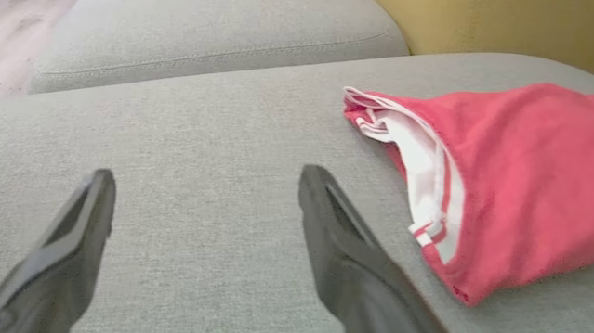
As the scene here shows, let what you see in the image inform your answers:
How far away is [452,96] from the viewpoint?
1.112 feet

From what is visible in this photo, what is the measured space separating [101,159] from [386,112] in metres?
0.20

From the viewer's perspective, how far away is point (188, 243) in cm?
25.2

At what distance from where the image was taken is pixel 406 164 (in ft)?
0.91

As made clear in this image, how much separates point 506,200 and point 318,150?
11.7 cm

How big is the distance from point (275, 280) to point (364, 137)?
144mm

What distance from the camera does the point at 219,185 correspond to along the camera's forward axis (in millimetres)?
291

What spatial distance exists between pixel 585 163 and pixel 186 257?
226mm

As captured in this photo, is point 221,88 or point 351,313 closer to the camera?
point 351,313

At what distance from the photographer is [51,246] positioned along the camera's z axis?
0.253ft

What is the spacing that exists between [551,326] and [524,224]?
0.05 metres

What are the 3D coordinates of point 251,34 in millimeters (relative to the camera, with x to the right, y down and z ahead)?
(-62, -179, 617)

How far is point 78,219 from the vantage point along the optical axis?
0.09 meters

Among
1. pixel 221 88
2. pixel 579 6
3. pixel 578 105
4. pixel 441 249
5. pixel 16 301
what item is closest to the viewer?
pixel 16 301

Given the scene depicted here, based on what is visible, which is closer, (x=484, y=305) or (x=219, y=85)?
(x=484, y=305)

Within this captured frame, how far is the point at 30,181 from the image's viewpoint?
0.29m

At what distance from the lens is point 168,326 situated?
0.21 metres

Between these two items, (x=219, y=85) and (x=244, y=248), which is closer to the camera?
(x=244, y=248)

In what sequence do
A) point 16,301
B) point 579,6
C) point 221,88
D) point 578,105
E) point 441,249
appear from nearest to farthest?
point 16,301 → point 441,249 → point 578,105 → point 221,88 → point 579,6

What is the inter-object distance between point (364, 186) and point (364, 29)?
1.334ft

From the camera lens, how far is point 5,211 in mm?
264

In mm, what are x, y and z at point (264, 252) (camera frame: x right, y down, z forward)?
(-18, 47, 251)

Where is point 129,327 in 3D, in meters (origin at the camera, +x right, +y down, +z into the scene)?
(-0.079, 0.078, 0.211)
